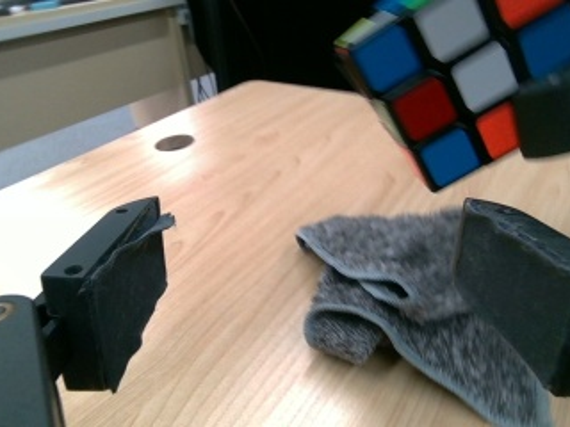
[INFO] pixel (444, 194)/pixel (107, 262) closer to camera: pixel (107, 262)
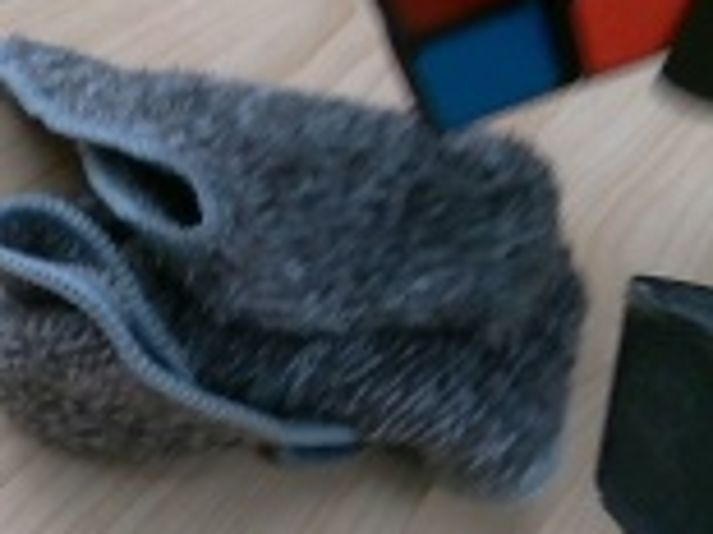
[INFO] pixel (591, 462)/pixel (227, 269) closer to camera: pixel (227, 269)
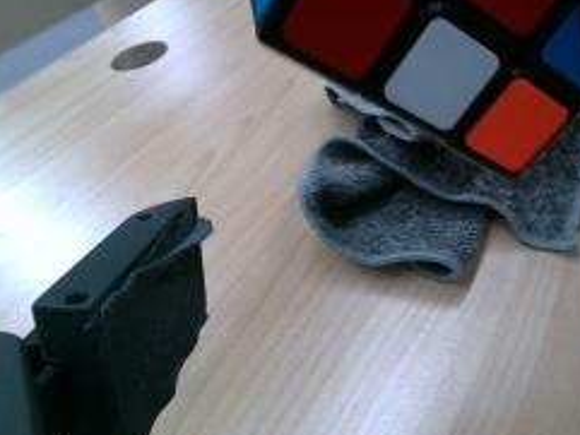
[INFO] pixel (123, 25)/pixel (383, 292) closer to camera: pixel (383, 292)
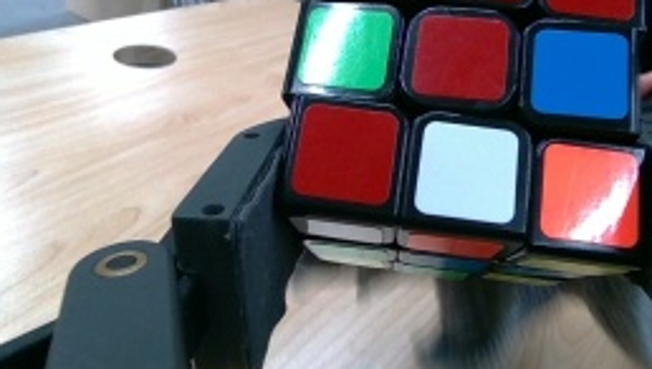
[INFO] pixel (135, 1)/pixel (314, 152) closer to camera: pixel (314, 152)
